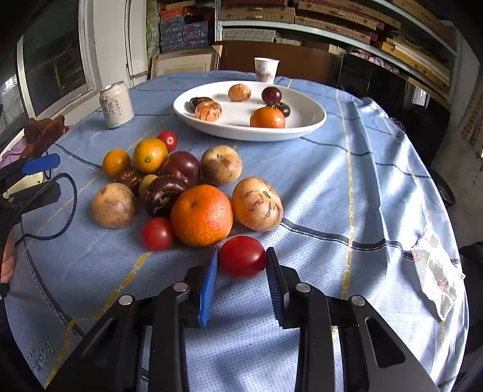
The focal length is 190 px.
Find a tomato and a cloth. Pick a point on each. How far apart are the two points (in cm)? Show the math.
Tomato: at (241, 256), depth ≈ 11.3 cm
Cloth: at (378, 196), depth ≈ 17.7 cm
Gap across the image ≈ 16.5 cm
Depth gap = 17.7 − 11.3 = 6.4 cm
Straight-line distance = √(gap across the image² + depth gap²) = √(16.5² + 6.4²) = 17.7 cm
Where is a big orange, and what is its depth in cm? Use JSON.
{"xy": [202, 216], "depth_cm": 12.0}
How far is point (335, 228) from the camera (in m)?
0.16
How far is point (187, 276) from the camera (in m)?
0.09
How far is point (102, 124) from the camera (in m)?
0.31
